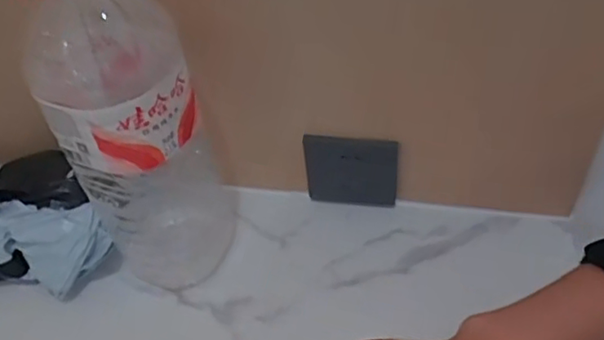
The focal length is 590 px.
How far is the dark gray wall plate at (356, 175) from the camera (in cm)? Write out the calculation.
Opposite edges: (305, 170), (398, 170)
Physical span ≈ 8.7 cm
Span in pixels = 398 − 305 = 93 px
Depth = focal length × physical span ÷ span in pixels = 590 × 8.7 ÷ 93 = 55.2 cm
